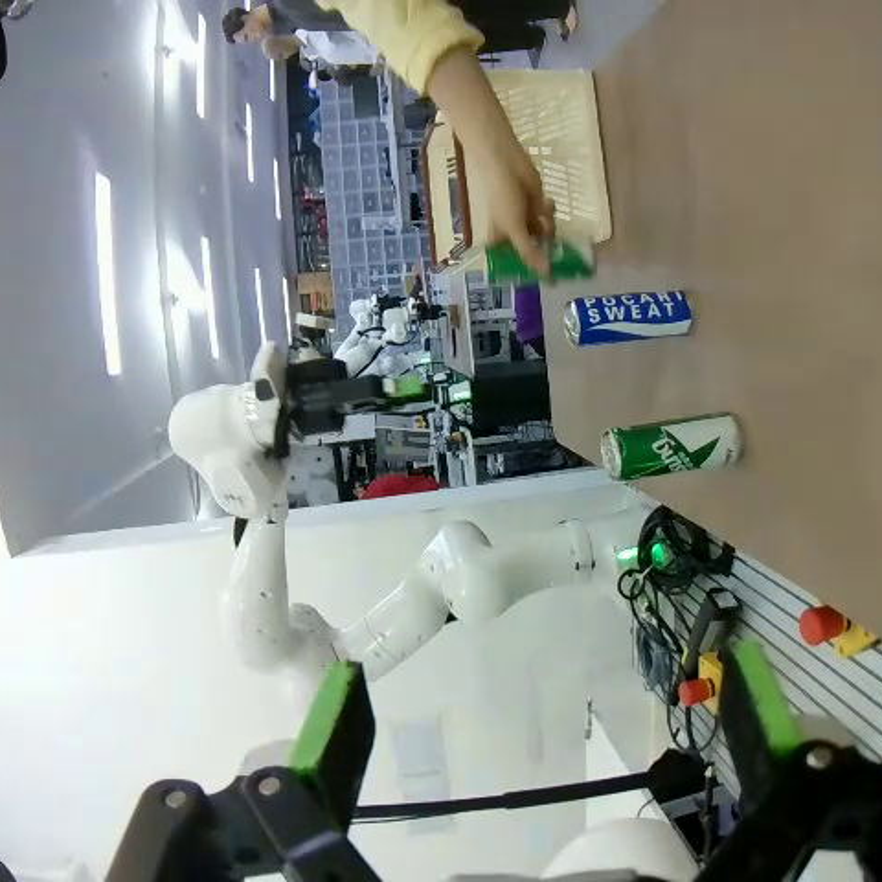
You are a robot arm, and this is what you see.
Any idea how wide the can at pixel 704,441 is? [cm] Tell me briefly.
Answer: The real width of the can at pixel 704,441 is roughly 4.9 cm.
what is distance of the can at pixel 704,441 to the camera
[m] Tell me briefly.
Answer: The distance between the lens and the can at pixel 704,441 is 0.619 m.
